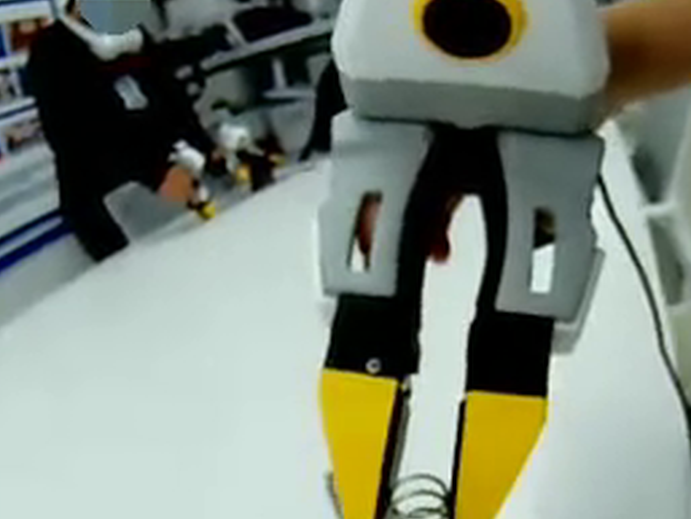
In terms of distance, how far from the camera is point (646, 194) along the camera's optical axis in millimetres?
1073

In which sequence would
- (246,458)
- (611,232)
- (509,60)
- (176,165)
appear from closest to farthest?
(509,60) → (246,458) → (611,232) → (176,165)

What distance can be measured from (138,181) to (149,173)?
0.126 ft

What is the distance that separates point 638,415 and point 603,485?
7.6cm

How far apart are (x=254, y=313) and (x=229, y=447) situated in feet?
0.945

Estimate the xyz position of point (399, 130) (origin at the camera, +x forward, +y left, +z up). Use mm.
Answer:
(172, -16, 40)

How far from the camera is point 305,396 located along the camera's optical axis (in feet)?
1.671

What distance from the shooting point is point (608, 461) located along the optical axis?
1.077ft

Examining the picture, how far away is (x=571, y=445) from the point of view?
356 millimetres

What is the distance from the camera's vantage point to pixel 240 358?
62.0 cm

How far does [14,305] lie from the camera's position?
7.138 ft

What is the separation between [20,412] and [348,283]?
2.221 feet

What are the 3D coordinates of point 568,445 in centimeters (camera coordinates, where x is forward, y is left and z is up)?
(35.7, -15.4, -12.7)

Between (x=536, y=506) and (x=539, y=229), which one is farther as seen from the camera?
(x=536, y=506)

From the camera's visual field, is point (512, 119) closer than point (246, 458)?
Yes

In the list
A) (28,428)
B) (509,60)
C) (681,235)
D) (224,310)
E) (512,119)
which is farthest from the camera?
(681,235)

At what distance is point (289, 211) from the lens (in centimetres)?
126.5

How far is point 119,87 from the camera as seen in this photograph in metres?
1.479

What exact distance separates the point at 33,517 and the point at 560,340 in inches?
19.22

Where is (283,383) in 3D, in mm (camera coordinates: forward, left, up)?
(545, 61, -119)

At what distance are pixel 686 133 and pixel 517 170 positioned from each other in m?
0.961

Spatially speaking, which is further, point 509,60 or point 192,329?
point 192,329

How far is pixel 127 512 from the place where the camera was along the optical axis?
0.406 metres
